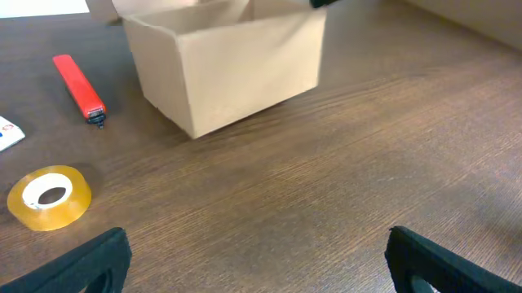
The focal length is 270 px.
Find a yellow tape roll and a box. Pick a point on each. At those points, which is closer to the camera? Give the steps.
Yellow tape roll: pixel (44, 216), depth ≈ 20.8 cm
Box: pixel (227, 52), depth ≈ 25.4 cm
Comparison: 20.8 < 25.4
Closer to the camera: yellow tape roll
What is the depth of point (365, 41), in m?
0.59
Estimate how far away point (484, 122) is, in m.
0.42
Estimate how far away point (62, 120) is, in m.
0.30
